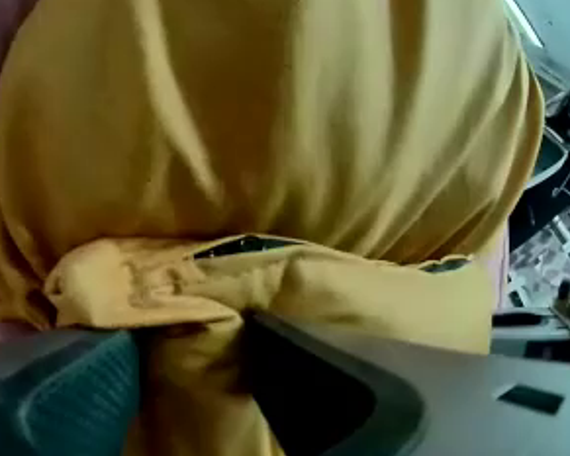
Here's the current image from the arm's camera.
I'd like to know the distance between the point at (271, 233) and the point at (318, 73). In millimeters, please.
roughly 56 millimeters
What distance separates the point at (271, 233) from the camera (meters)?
roughly 0.107 meters
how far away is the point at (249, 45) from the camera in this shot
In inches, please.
roughly 2.9 inches
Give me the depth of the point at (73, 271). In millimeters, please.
roughly 75 millimeters
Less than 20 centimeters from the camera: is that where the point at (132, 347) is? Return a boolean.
true
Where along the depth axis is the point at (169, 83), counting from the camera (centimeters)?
roughly 7.5 centimeters
